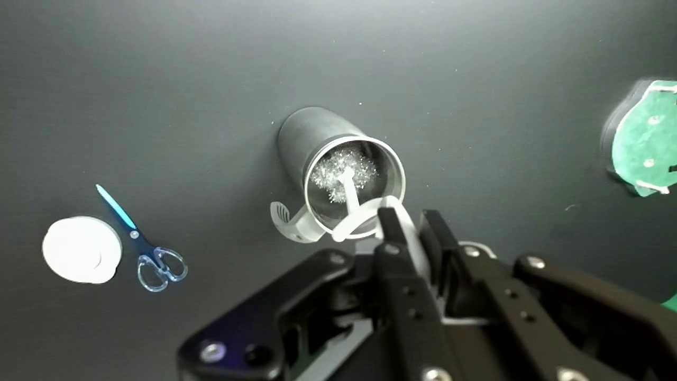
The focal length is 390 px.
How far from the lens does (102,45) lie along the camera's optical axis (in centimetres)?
44.8

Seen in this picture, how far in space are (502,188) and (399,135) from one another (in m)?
0.199

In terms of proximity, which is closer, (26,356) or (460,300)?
(460,300)

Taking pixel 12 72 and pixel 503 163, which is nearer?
pixel 12 72

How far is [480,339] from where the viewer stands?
0.091 metres

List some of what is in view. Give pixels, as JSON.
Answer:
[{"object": "white plastic brush", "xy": [367, 209]}]

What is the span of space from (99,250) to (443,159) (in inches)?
19.18

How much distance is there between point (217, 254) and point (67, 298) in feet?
0.663

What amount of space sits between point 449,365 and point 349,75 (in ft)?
1.585

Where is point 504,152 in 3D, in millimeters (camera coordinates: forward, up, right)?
(602, 63, 254)

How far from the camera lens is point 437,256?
14.1 centimetres

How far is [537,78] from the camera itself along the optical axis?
577mm

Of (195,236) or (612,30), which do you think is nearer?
(195,236)

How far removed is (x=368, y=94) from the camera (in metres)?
0.530

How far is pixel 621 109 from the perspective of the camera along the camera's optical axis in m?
0.619

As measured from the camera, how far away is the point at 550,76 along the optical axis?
582mm

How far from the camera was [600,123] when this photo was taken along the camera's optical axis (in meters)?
0.624

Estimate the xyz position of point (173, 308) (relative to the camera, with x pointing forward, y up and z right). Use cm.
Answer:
(55.7, -16.6, -24.0)
